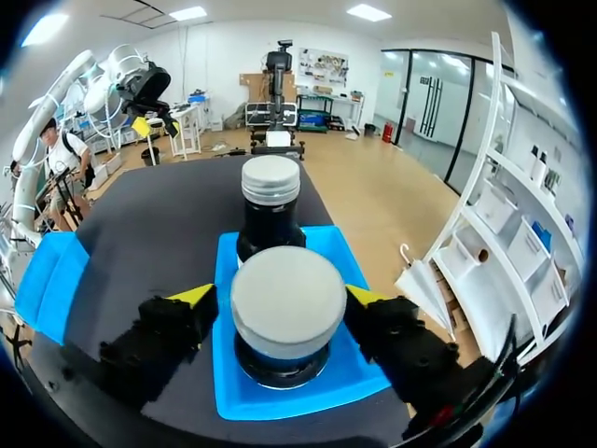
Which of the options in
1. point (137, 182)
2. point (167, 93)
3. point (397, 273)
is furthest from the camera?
point (167, 93)

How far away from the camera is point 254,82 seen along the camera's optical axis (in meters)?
3.079

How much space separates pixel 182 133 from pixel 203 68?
242.6cm

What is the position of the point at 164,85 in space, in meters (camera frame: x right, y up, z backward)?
(-0.269, 0.291, -0.294)

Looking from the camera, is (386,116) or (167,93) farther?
(386,116)

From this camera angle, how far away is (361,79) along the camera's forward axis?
11.443 feet

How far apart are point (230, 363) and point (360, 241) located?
4.650 feet

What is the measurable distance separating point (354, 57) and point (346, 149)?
2550 millimetres

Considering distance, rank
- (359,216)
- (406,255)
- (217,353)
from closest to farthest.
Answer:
(217,353) → (406,255) → (359,216)

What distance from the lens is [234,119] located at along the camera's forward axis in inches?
136.94

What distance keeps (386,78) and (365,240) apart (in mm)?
4104

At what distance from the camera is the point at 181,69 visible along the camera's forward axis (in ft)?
8.970

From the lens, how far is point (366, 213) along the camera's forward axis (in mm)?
1717

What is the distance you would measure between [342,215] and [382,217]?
40.2cm

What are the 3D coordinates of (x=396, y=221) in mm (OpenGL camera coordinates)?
(1014, -32, -1639)

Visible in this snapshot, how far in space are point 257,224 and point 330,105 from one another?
424.3cm

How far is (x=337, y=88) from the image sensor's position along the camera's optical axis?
3.621 metres

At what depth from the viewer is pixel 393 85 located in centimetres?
310.4

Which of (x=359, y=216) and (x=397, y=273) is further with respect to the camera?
(x=359, y=216)

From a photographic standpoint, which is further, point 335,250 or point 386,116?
point 386,116

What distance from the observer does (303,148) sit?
2397mm

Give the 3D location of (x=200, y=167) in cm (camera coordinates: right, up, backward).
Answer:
(-27.7, 16.1, -56.9)

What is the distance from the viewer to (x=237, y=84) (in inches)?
128.00
